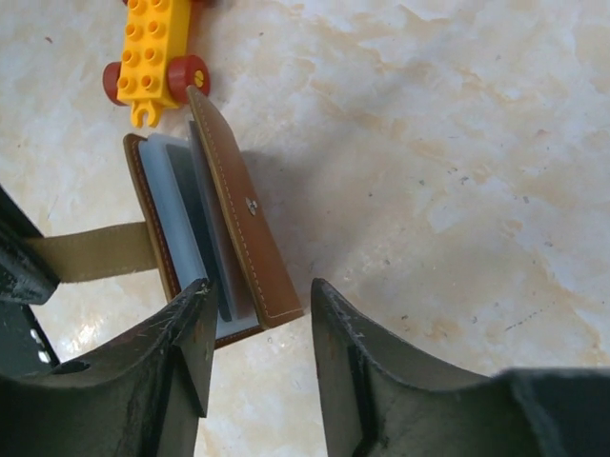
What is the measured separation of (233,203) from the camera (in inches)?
6.70

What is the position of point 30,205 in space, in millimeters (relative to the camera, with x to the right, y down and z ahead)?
(-201, -17, 285)

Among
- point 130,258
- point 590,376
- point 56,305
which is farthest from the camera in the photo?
point 56,305

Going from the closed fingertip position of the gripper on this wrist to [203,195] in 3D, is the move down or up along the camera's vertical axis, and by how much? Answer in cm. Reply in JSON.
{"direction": "up", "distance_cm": 3.6}

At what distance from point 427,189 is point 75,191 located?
22.9 cm

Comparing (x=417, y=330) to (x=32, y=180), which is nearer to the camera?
(x=417, y=330)

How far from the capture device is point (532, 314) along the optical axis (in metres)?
0.194

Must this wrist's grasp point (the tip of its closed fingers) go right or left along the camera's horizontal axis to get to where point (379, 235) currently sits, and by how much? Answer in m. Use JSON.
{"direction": "right", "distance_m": 0.054}

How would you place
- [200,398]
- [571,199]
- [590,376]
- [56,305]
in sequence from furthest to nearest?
1. [56,305]
2. [571,199]
3. [200,398]
4. [590,376]

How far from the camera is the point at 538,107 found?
7.91 inches

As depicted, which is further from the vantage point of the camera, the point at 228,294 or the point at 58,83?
the point at 58,83

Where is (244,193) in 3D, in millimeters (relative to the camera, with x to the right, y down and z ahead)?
(-28, -16, 190)

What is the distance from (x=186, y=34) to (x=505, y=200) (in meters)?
0.202

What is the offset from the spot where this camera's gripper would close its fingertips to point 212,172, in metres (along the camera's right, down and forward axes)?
(-0.024, -0.045, 0.025)

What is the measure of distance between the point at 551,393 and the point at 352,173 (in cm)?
19.3

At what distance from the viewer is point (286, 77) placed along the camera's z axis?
237mm

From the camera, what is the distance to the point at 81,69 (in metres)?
0.282

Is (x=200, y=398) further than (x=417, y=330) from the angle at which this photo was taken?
No

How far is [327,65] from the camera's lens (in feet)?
0.758

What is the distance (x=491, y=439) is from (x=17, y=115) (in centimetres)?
36.7

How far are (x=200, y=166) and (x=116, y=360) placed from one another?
0.116 metres

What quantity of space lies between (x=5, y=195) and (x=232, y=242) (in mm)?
81

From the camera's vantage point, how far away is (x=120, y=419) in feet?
0.168

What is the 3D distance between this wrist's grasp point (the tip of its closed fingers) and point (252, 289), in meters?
0.015

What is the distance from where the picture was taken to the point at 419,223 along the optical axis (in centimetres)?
21.1

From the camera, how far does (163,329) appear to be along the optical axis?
0.092 m

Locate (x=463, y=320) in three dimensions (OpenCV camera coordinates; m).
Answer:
(0.075, 0.044, 0.202)
